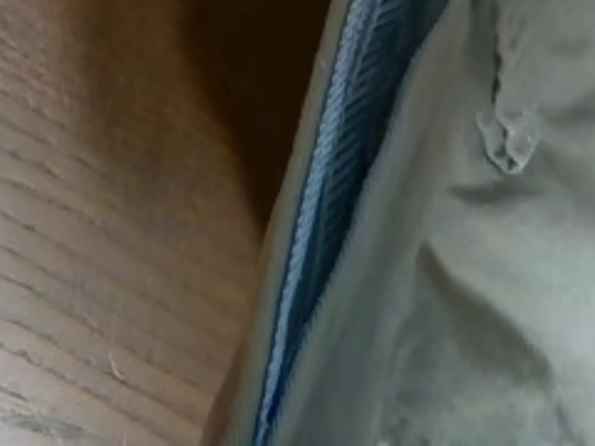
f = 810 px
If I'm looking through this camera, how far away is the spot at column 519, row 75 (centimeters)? 30.5 centimeters.
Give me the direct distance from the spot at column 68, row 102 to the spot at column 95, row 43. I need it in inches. 0.6 inches.
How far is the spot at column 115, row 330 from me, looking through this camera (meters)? 0.194 meters.
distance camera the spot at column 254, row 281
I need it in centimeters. 20.2 centimeters.
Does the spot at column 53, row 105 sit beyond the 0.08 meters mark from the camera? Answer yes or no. Yes.
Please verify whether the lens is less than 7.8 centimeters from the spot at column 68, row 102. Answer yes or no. No.
